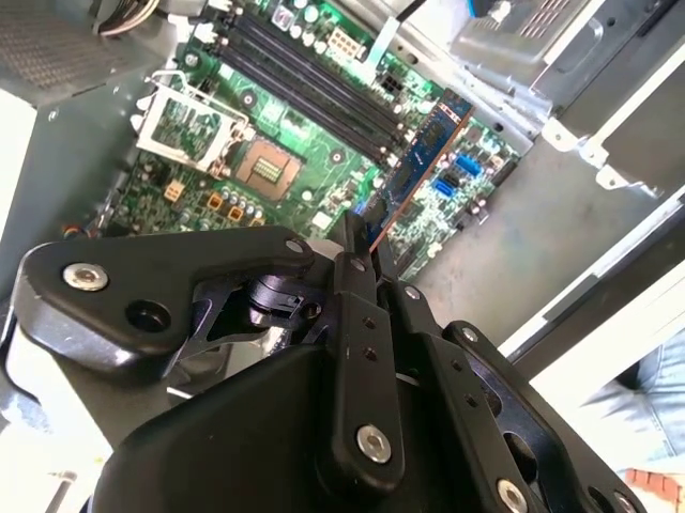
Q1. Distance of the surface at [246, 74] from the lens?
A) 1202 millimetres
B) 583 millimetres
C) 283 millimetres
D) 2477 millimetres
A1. C)

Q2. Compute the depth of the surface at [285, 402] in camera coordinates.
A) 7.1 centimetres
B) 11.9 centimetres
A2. A)

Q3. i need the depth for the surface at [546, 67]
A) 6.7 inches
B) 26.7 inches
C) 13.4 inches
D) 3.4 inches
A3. A)

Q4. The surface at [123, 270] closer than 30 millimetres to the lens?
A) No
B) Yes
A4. A)

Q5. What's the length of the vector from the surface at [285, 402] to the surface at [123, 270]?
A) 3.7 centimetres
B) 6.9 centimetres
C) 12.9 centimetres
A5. A)

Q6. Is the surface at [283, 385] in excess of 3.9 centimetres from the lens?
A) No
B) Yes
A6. B)

